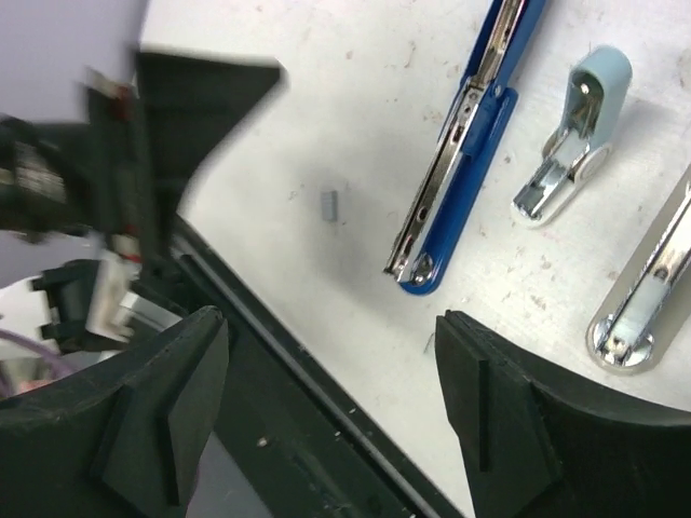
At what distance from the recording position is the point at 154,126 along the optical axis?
219mm

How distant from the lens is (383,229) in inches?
14.45

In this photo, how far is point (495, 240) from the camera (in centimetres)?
31.0

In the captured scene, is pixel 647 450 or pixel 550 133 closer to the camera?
pixel 647 450

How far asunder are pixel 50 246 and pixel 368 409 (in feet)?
1.928

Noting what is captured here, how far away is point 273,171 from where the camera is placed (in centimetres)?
44.8

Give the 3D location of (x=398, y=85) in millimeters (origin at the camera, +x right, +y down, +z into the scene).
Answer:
(40, -132, 356)

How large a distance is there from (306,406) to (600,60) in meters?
0.344

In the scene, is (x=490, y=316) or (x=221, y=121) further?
(x=490, y=316)

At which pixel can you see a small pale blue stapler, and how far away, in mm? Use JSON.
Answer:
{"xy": [570, 140], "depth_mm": 259}

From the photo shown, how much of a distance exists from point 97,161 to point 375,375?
250 millimetres

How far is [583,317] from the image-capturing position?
27.7 centimetres

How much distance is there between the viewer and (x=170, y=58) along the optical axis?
214mm

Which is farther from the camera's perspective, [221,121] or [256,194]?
[256,194]

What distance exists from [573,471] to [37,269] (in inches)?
31.97

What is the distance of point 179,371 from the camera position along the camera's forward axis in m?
0.108

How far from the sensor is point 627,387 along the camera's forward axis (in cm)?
26.3

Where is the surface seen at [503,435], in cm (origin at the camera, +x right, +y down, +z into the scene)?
(3.2, 3.6, 9.6)
